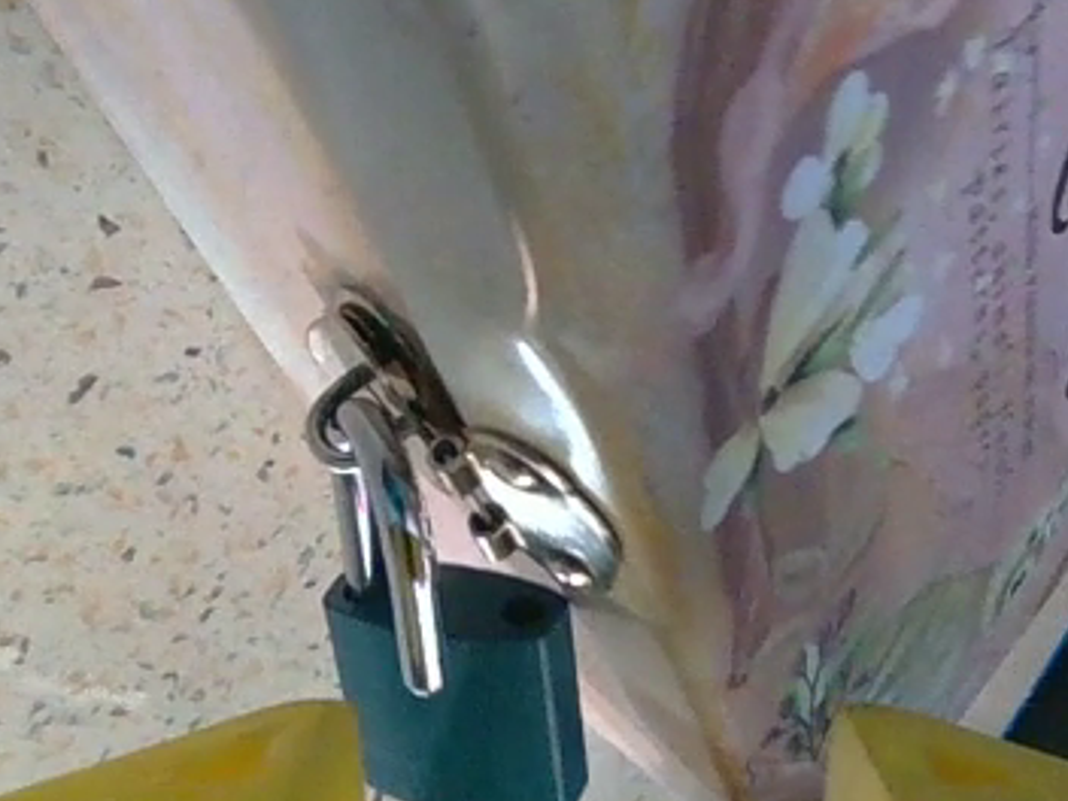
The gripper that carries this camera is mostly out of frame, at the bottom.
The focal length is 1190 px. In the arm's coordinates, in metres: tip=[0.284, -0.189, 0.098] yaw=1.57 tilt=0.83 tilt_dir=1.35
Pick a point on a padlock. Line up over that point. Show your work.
Padlock: pixel (486, 753)
Spot straight below the gripper: (64, 319)
Gap right in the picture: about 0.004 m
Gap up in the picture: about -0.022 m
Picture right, in the arm's axes = (cos(yaw), sin(yaw)) = (cos(1.57), sin(1.57)) = (0.001, 1.000)
Picture up, in the arm's axes = (-sin(yaw), cos(yaw)) = (-1.000, 0.001)
Move = gap right * picture right + gap up * picture up = 0.004 * (0.001, 1.000) + (-0.022) * (-1.000, 0.001) = (0.022, 0.004) m
Target = tip + move = (0.284, -0.189) + (0.022, 0.004) = (0.306, -0.185) m
Distance to move = sqrt(0.022^2 + 0.004^2) = 0.022 m
Lined up already (within 0.02 m)? 0.022 >= 0.02, so no
